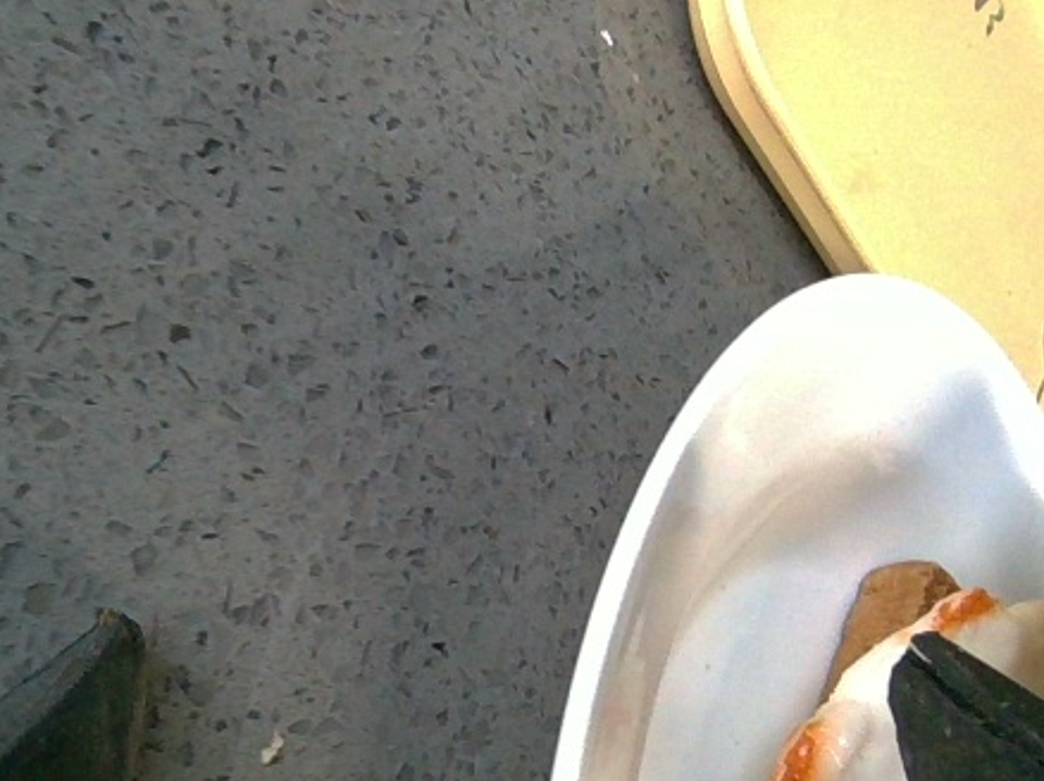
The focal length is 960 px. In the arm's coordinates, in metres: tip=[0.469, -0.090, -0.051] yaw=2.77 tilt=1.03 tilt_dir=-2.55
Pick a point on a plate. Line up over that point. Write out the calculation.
Plate: at (864, 432)
Where the gripper would land: (356, 667)
Gap right in the image: about 0.085 m
Gap up in the image: about 0.043 m
Image right, in the arm's axes = (cos(yaw), sin(yaw)) = (cos(2.77), sin(2.77)) = (-0.932, 0.363)
Image up, in the arm's axes = (-sin(yaw), cos(yaw)) = (-0.363, -0.932)
Move = gap right * image right + gap up * image up = 0.085 * (-0.932, 0.363) + 0.043 * (-0.363, -0.932) = (-0.095, -0.009) m
Goal = tip + move = (0.469, -0.090) + (-0.095, -0.009) = (0.374, -0.099) m
Length of the move = sqrt((-0.095)^2 + (-0.009)^2) = 0.095 m
Lined up already (within 0.02 m)? 0.095 >= 0.02, so no
